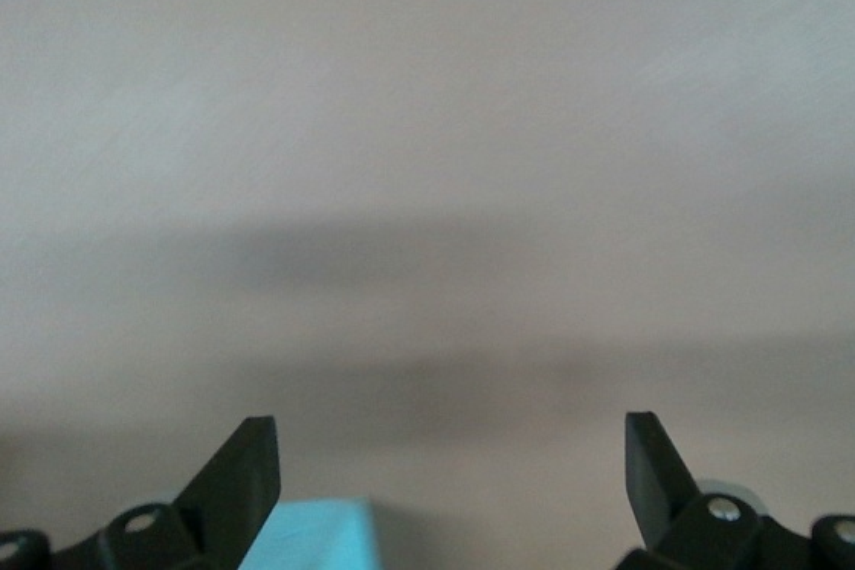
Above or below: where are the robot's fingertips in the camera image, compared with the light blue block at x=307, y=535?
The robot's fingertips appear above the light blue block at x=307, y=535 in the camera image.
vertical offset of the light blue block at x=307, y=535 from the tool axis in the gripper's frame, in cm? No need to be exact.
Shift 9 cm down.
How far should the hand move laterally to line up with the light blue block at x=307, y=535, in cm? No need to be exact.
It's 7 cm to the left.
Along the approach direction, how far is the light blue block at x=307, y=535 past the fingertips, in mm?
The light blue block at x=307, y=535 is 83 mm ahead.
